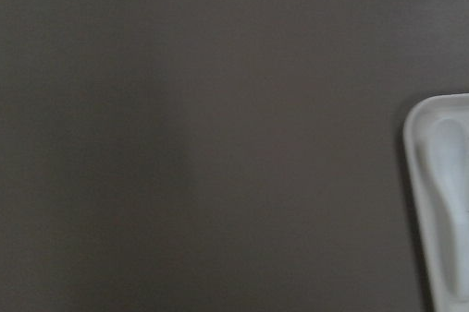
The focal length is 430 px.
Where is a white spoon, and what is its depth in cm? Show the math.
Location: (448, 138)
Opposite edges: (444, 119), (461, 300)
Size in the image = √((461 − 444)² + (300 − 119)²) = 182 px
Real size ≈ 14.5 cm
Distance = focal length × real size / size in the image = 430 × 14.5 / 182 = 34.3 cm
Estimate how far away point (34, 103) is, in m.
0.324
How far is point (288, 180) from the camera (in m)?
0.336
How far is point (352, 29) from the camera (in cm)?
35.7
